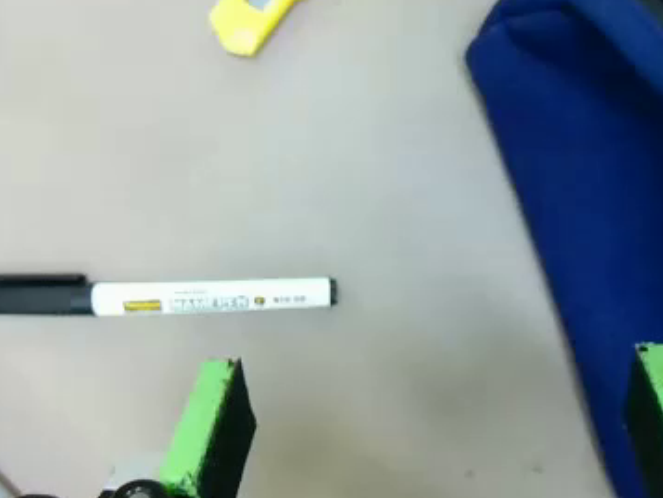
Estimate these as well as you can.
Find the depth of the navy pouch at pixel (x=639, y=203).

200 millimetres

What distance is the black marker at pixel (x=158, y=294) from the camera at?

237 millimetres

From the camera, how far is pixel (x=351, y=62)?

249 millimetres

What's the z-distance of pixel (x=155, y=385) from the camera?

245 millimetres

Estimate the distance between the camera and pixel (x=556, y=456).

246 millimetres

Estimate the distance between the camera and pixel (x=411, y=203).

248 millimetres

depth from camera for pixel (x=576, y=406)

247 millimetres

